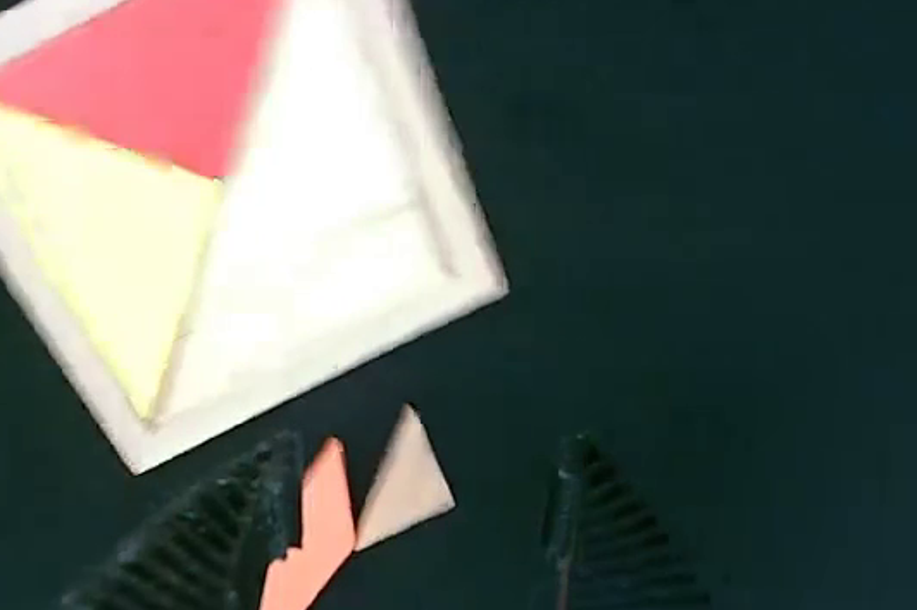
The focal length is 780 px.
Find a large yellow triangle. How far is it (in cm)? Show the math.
Location: (114, 221)
Opposite edges: (40, 265), (182, 170)
Apparent size = sqrt((182 - 40)**2 + (265 - 170)**2) = 171 px
True size ~ 4.7 cm
Depth = focal length * true size / apparent size = 780 * 4.7 / 171 = 21.4 cm
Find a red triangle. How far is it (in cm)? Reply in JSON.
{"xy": [152, 76], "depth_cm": 20.4}
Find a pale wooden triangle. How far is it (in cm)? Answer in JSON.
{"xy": [409, 493], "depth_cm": 24.9}
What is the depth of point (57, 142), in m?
0.206
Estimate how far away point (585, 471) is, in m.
0.117
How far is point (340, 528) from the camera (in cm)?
25.1
